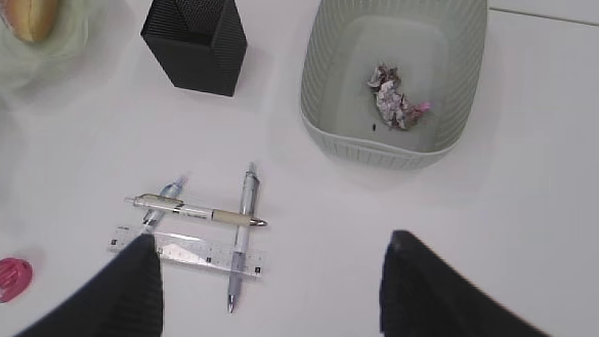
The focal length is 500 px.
[request] How should I move — left/right, up/down — so the gripper aims at the ruler located at 176,248?
[reply] left by 3.5 in; down by 9.3 in
[request] Would moving the gripper 20 in in its pointing direction leave it still before the ruler located at 176,248? Answer yes or no.
[reply] no
